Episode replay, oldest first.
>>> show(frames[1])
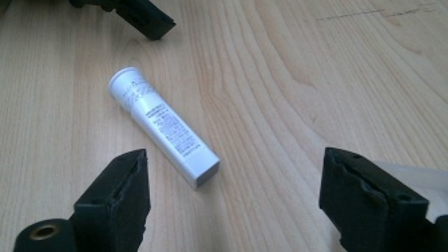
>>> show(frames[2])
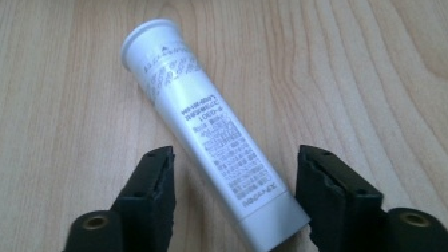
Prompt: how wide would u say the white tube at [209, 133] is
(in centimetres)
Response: Side to side, the width of the white tube at [209, 133] is about 2.0 centimetres.

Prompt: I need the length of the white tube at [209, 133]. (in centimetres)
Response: The longest side of the white tube at [209, 133] is approximately 8.8 centimetres.

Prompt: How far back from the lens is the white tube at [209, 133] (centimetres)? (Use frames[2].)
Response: The estimated depth of the white tube at [209, 133] from the camera is 9.5 centimetres.

